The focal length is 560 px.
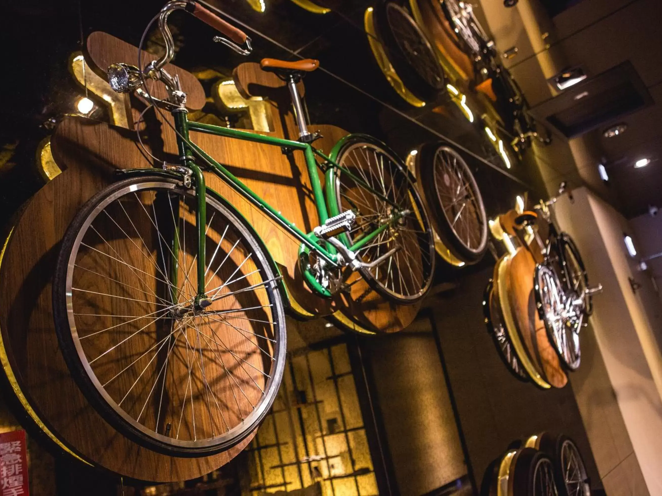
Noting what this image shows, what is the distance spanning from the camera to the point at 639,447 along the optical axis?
517 centimetres

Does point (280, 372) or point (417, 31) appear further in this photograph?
point (417, 31)

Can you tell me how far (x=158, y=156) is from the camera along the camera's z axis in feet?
6.33

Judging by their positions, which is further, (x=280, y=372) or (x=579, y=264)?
(x=579, y=264)

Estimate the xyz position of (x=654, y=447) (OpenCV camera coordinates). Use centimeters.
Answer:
(320, 197, 556)

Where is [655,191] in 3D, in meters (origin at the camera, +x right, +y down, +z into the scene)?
(6.09, -1.06, 10.57)

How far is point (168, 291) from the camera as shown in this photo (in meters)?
1.74

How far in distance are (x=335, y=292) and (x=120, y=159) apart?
1008mm

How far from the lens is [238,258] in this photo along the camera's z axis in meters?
2.04

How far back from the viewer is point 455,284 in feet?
12.1

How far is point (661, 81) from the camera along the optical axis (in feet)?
21.8

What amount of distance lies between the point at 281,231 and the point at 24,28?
1.15 meters

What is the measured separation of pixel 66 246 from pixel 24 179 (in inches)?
17.0

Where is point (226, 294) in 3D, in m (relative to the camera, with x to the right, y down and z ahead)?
(-0.34, 0.15, 1.77)

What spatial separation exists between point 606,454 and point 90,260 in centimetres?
452

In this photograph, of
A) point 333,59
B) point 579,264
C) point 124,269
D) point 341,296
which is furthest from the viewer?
point 579,264

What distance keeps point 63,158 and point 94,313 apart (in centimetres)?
46

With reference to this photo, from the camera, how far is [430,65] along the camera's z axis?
423 centimetres

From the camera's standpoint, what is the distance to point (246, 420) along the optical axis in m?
1.69

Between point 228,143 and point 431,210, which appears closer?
point 228,143

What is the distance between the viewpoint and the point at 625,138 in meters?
8.05

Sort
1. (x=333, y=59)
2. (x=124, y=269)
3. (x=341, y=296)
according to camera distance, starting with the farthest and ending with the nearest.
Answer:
(x=333, y=59), (x=341, y=296), (x=124, y=269)

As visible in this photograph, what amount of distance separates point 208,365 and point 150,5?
4.83ft
